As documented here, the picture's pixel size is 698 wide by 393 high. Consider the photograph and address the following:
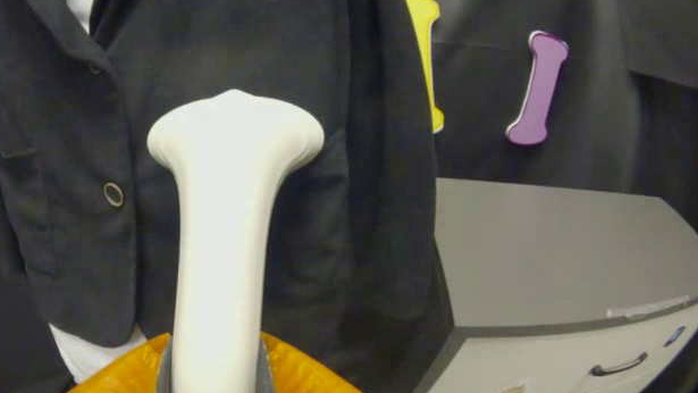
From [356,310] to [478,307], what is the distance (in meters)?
0.132

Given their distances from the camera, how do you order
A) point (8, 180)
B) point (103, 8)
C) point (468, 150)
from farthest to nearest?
point (468, 150) → point (8, 180) → point (103, 8)

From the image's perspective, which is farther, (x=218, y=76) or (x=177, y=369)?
(x=218, y=76)

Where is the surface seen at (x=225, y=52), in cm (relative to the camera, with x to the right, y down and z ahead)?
(-8.0, -11.6, 22.7)

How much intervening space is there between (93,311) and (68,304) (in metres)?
0.040

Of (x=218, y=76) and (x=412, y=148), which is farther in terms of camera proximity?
(x=412, y=148)

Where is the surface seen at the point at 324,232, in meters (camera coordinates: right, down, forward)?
(-0.018, 0.031, 0.278)

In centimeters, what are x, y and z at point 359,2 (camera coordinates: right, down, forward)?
(2.1, -16.8, 24.7)

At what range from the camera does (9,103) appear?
8.39 inches

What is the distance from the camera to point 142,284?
0.917 feet

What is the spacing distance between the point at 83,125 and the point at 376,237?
0.267m

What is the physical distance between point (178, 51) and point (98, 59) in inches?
2.50

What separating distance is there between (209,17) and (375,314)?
1.078 ft

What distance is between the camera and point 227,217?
0.405ft

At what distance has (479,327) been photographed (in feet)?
0.833

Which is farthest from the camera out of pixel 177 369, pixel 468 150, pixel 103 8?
pixel 468 150

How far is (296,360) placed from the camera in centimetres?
11.2

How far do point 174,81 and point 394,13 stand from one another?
183mm

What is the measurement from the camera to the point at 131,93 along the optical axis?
0.749 ft

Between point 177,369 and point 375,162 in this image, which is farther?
point 375,162

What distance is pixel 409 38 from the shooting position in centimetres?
26.1

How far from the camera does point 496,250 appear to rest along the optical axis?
32.3cm

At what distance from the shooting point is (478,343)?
0.876ft
